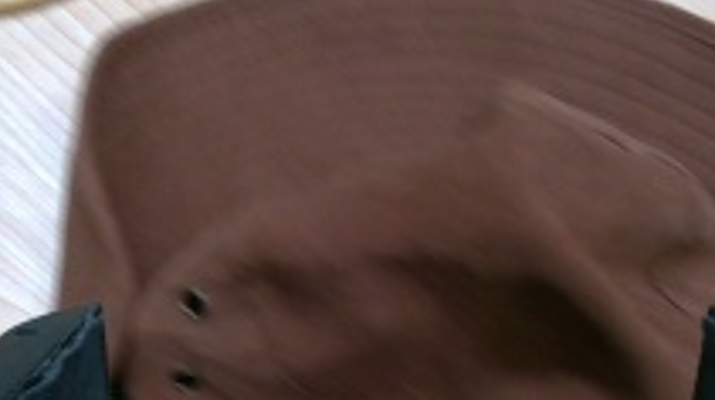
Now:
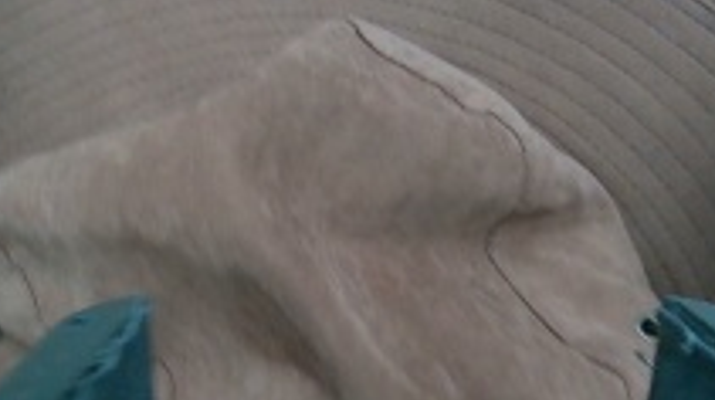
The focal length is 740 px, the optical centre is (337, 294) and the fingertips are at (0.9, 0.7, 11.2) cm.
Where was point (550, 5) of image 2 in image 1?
[639, 84]
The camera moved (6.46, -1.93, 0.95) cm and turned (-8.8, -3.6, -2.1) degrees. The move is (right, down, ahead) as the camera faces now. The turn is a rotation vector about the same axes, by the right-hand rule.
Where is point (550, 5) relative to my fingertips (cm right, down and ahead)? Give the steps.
Match in image 1: (639, 84)
Lens distortion: small
With the camera's turn undone = (639, 84) rotated by (8.8, 3.6, 2.1) degrees = (725, -41)
Disparity in x = 725 − 550 = 175 px
Pixels from centre = 725 − 337 = 388 px
Depth = (focal length × move right − pixels from centre × move ahead) / disparity = (740 × 6.46 − 388 × 0.95) / 175 = (4780.4 − 368.6) / 175 = 4411.8 / 175 = 25.2 cm
Right of the camera = (x − centre x) × depth / focal length = (550 − 337) × 25.2 / 740 = 7.3 cm
Down from the camera = (y − centre y) × depth / focal length = (5 − 294) × 25.2 / 740 = -9.8 cm
From the fingertips = (right, down, depth) − fingertips = (7.3, -9.8, 25.2) − (0.9, 0.7, 11.2) = (6.4, -10.5, 14.0) cm
Between the fingers? no
